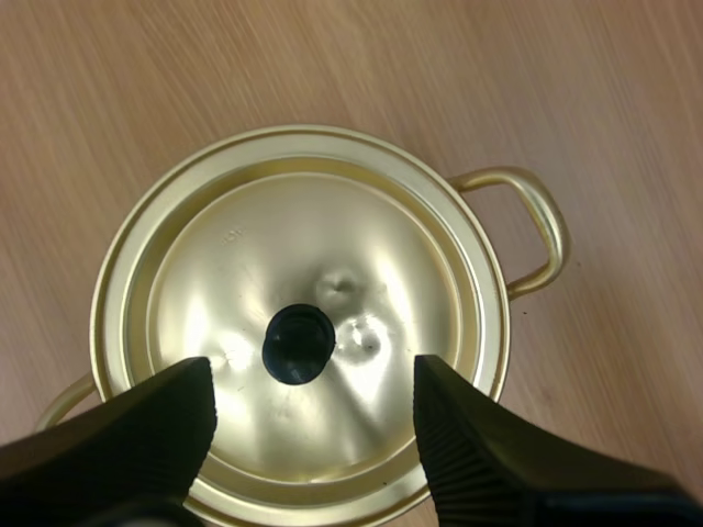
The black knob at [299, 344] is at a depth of 15.0 cm.
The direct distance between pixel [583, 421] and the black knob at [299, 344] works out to 19.8 cm.
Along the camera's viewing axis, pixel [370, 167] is 17.9 cm out.
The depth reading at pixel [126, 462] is 7.8 cm.
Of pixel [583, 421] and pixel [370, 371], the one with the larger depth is pixel [583, 421].
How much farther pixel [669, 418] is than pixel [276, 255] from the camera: 8.1 cm.
